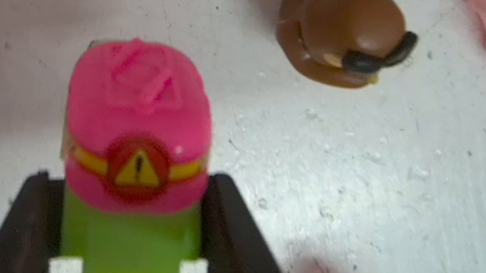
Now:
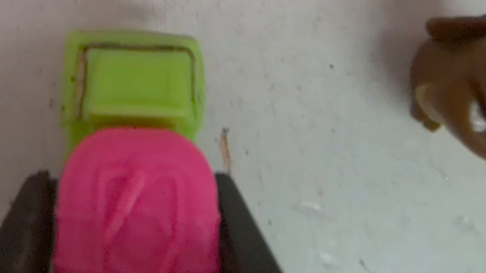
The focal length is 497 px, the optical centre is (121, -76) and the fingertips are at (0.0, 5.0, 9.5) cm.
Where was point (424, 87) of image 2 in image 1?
[281, 22]
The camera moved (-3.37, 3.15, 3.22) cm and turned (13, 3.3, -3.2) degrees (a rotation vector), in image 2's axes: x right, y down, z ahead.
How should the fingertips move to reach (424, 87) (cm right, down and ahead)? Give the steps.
Match in image 1: (281, 22)
Lens distortion: small
Corrected for the turn = (281, 22) rotated by (-13, -3.3, 3.2) degrees = (251, 153)
Parallax in x = 251 − 424 = -173 px
Pixels from centre = 251 − 121 = 130 px
Depth = (focal length × move right − pixels from centre × move ahead) ÷ parallax = (497 × (-3.37) − 130 × 3.22) ÷ (-173) = (-1674.89 − 418.6) ÷ (-173) = -2093.49 ÷ (-173) = 12.1 cm
Right of the camera ≈ 7.4 cm
Down from the camera ≈ 3.7 cm
From the fingertips = (right, down, depth) − fingertips = (7.4, 3.7, 12.1) − (0.0, 5.0, 9.5) = (7.4, -1.3, 2.6) cm
Would the fingertips close on that exact spot? no
